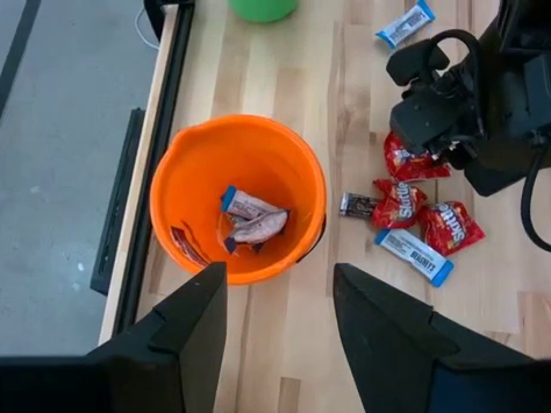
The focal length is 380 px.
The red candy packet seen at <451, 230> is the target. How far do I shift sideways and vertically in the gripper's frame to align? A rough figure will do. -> right 23cm / down 11cm
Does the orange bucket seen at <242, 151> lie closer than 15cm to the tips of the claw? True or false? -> false
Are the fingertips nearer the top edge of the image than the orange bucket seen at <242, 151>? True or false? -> false
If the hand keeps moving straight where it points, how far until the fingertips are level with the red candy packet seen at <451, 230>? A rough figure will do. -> about 31cm
